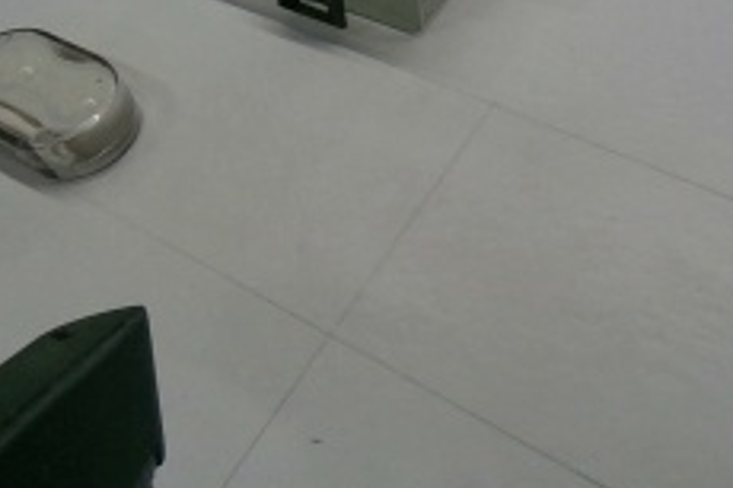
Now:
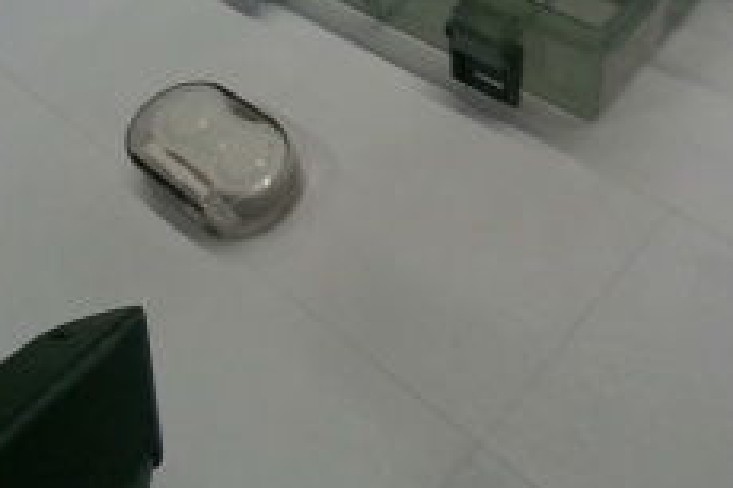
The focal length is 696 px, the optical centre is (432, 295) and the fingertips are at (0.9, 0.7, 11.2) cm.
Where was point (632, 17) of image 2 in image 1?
out of view
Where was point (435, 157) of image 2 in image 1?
[269, 83]
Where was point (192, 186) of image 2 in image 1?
[21, 128]
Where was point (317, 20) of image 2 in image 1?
out of view
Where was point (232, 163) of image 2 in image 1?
[61, 103]
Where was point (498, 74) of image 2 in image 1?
out of view
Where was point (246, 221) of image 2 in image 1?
[83, 159]
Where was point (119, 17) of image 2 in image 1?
out of view
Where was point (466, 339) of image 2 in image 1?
[311, 243]
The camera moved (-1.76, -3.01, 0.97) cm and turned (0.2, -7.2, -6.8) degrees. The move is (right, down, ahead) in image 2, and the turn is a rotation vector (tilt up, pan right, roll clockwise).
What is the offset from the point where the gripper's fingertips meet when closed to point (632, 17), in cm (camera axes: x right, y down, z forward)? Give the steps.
Same point in image 1: out of view, so can't triangulate
Estimated depth ≈ 19.9 cm
Right of the camera = (x − centre x) × depth / focal length = (632 − 432) × 19.9 / 696 = 5.7 cm
Down from the camera = (y − centre y) × depth / focal length = (17 − 295) × 19.9 / 696 = -7.9 cm
Offset = (right, down, depth) − fingertips = (5.7, -7.9, 19.9) − (0.9, 0.7, 11.2) = (4.8, -8.6, 8.7) cm
Between the fingers? no
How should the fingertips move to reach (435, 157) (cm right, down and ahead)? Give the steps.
Same point in image 1: (269, 83)
Lens distortion: small
Corrected for the turn = (269, 83) rotated by (-0.2, 7.2, 6.8) degrees = (384, 77)
Disparity in y = 77 − 157 = -80 px
Pixels from centre = 77 − 295 = -218 px
Depth = (focal length × move down − pixels from centre × move ahead) / disparity = (696 × (-3.01) − (-218) × 0.97) / (-80) = (-2094.96 − (-211.46)) / (-80) = -1883.5 / (-80) = 23.5 cm
Right of the camera = (x − centre x) × depth / focal length = (435 − 432) × 23.5 / 696 = 0.1 cm
Down from the camera = (y − centre y) × depth / focal length = (157 − 295) × 23.5 / 696 = -4.7 cm
Offset = (right, down, depth) − fingertips = (0.1, -4.7, 23.5) − (0.9, 0.7, 11.2) = (-0.8, -5.4, 12.3) cm
Between the fingers? no
